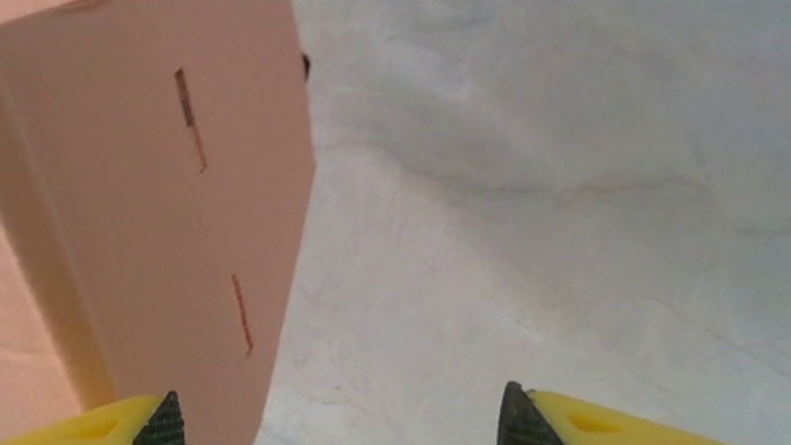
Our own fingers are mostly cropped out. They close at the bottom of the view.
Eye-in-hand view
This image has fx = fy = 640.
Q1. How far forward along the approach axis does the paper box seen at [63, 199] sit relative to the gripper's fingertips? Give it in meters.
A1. 0.031 m

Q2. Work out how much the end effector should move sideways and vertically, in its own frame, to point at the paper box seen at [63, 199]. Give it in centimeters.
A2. left 4.9 cm, up 2.1 cm

